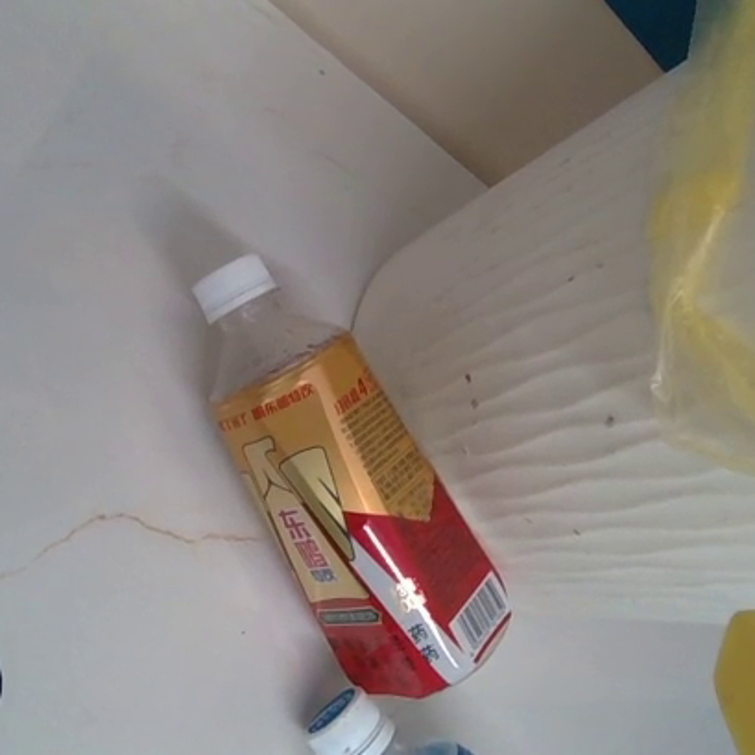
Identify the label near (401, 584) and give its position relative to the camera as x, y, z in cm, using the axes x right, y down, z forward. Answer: 2.1, 7.5, 26.5
